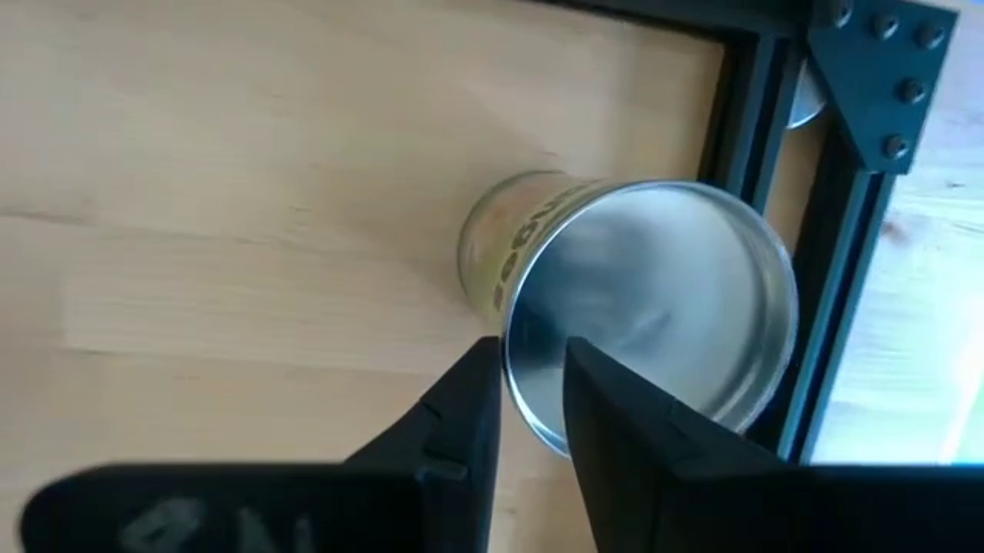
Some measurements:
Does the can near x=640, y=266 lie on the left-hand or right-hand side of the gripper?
It's right for the can near x=640, y=266.

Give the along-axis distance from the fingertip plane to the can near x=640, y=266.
0.025 m from the fingertips.

